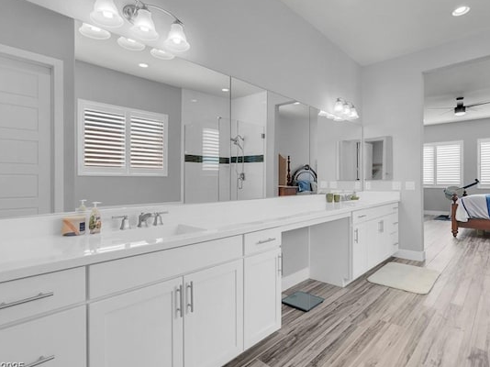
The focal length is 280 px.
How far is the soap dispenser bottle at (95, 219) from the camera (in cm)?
144.7
